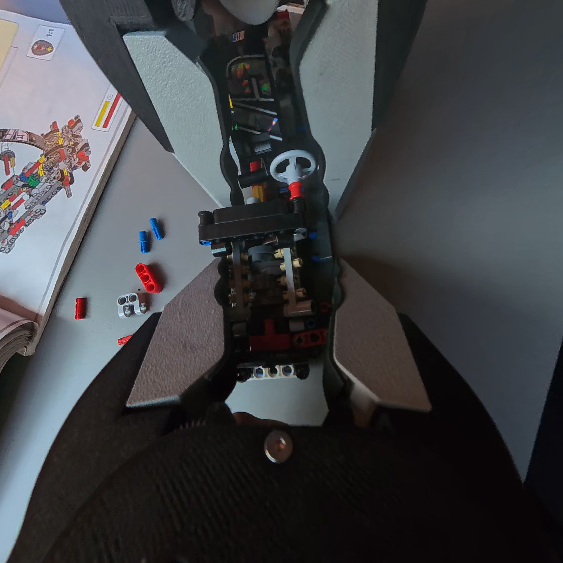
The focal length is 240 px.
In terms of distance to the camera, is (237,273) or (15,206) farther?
(15,206)

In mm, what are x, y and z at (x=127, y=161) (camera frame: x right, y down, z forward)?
(-123, -96, 188)

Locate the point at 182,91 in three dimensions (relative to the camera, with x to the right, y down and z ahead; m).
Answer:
(-0.035, -0.068, 0.085)

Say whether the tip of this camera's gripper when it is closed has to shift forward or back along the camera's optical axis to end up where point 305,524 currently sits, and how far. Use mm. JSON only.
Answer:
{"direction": "back", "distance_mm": 112}

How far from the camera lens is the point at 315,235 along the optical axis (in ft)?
0.455

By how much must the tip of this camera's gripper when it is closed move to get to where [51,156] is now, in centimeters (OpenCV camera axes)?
(-18.8, -8.8, 4.2)

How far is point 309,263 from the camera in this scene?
146 mm

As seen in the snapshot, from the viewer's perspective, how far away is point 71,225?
181mm

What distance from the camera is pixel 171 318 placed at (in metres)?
0.088

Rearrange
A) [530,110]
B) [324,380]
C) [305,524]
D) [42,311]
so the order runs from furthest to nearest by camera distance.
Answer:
[42,311], [530,110], [324,380], [305,524]

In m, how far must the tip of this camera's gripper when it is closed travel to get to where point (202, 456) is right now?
0.117

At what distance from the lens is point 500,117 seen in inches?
6.00

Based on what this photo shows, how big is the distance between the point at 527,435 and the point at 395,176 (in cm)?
16.5

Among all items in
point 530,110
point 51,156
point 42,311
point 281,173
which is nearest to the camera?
point 281,173

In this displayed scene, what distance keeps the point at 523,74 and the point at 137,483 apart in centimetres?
27.6

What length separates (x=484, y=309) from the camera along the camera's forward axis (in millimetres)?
138

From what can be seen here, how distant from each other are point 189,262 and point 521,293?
0.208m

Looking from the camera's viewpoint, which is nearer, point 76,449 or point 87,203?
point 76,449

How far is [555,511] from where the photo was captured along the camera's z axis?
0.524 feet

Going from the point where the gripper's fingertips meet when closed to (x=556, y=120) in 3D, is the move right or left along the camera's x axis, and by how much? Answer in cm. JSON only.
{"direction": "right", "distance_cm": 17.1}

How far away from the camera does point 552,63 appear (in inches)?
6.00

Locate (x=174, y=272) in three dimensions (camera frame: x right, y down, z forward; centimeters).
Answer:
(-7.7, -0.6, 16.9)

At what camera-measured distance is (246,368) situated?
124 millimetres

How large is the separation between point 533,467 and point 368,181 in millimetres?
198

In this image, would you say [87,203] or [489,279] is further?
[87,203]

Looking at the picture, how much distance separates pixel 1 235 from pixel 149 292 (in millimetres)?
141

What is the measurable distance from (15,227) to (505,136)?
1.174 feet
